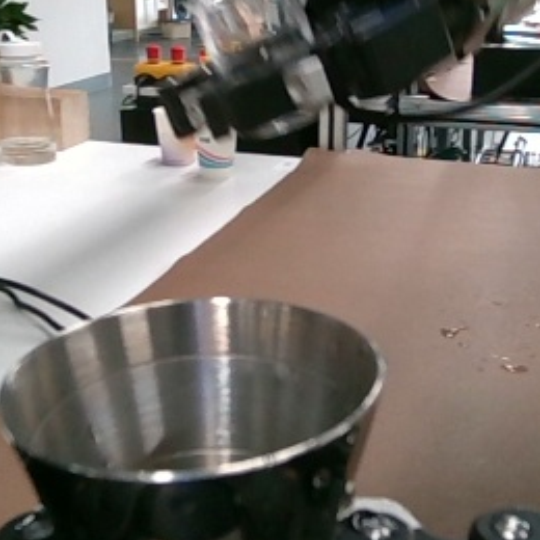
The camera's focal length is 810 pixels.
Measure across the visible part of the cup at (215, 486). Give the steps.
Physical size ≈ 3.9 cm
Opposite edges: (23, 465), (345, 501)
Size in the image = √((345 − 23)² + (501 − 465)²) = 324 px
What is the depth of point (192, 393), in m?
0.137
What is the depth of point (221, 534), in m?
0.093
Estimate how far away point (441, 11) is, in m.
0.358
